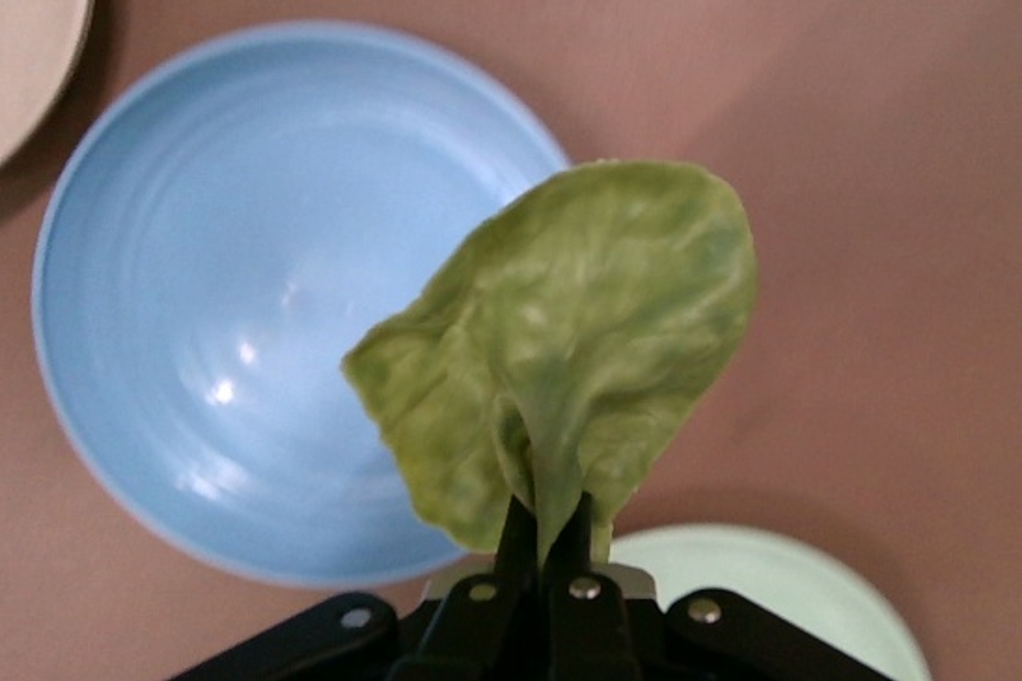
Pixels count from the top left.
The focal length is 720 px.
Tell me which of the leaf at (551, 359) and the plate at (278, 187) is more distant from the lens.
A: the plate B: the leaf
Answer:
A
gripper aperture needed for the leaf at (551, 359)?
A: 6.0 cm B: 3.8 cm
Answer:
A
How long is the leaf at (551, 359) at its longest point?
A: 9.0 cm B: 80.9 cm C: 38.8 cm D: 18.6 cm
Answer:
A
